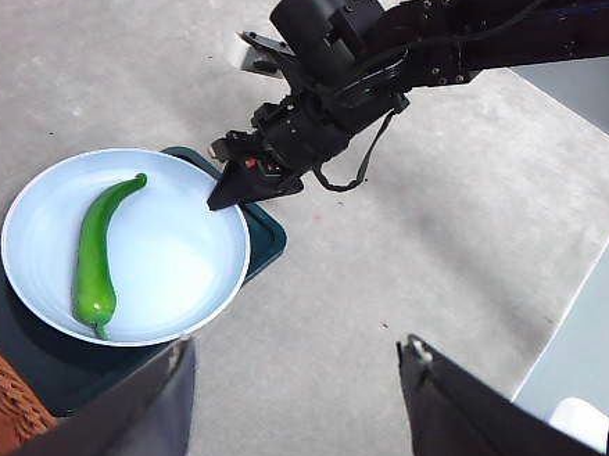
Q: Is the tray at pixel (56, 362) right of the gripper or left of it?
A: left
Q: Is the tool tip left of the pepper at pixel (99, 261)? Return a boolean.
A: false
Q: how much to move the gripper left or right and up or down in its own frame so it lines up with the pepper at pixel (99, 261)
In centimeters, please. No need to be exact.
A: left by 17 cm and down by 14 cm
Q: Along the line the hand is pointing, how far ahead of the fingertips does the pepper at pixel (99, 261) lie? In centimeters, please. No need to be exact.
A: 38 cm
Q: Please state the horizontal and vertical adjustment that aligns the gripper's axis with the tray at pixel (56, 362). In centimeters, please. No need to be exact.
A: left by 19 cm and down by 19 cm
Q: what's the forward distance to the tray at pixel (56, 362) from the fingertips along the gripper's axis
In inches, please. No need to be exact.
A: 12 in
